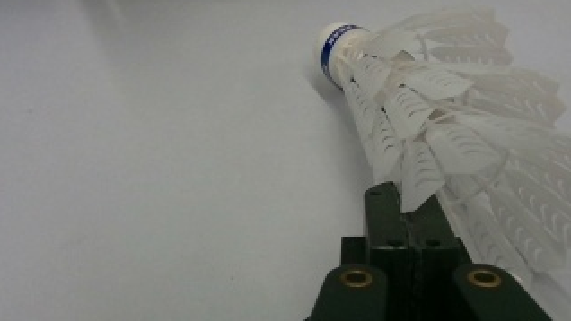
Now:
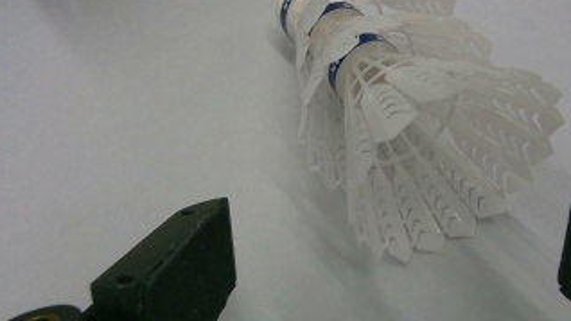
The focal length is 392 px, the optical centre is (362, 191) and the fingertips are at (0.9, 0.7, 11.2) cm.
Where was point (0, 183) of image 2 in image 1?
[16, 189]
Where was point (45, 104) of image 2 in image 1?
[76, 117]
